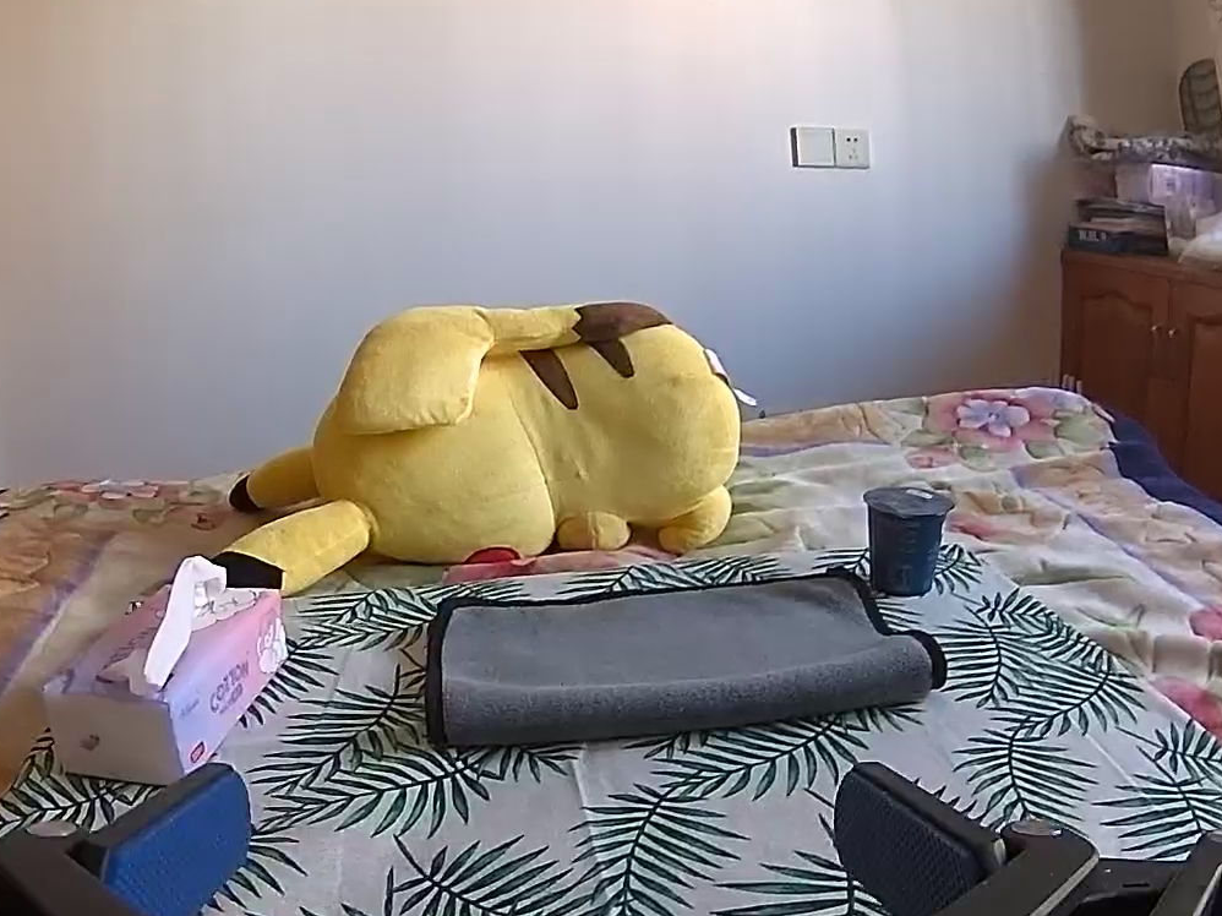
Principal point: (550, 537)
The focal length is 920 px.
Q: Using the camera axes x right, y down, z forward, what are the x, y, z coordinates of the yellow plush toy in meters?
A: (-0.019, -0.091, 0.784)
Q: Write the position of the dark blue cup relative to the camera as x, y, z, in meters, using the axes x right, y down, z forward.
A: (0.255, -0.015, 0.620)
